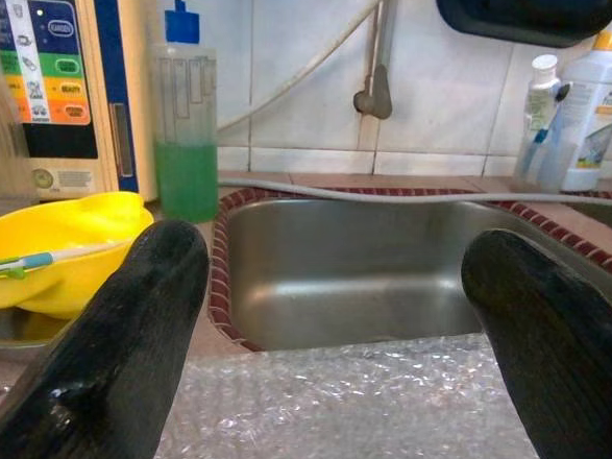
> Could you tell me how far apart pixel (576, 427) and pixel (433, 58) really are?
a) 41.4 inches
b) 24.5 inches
b
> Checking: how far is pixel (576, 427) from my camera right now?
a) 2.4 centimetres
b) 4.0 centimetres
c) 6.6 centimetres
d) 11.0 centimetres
c
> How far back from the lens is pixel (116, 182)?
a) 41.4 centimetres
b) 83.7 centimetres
a
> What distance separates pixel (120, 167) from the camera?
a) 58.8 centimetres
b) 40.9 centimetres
b
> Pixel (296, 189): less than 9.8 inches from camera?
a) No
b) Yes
a
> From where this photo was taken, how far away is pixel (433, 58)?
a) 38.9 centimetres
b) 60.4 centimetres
b
